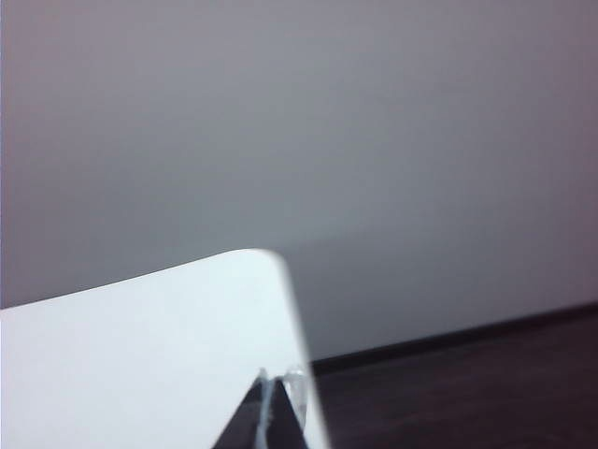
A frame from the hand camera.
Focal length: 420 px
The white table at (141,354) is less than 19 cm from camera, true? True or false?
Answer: False.
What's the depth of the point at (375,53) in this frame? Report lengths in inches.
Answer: Roughly 29 in.
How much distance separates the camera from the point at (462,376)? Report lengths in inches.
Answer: Roughly 45 in.
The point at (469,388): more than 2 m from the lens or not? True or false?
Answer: False.
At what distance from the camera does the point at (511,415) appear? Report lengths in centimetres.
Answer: Roughly 104 cm.
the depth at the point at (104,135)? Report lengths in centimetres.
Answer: Roughly 72 cm.
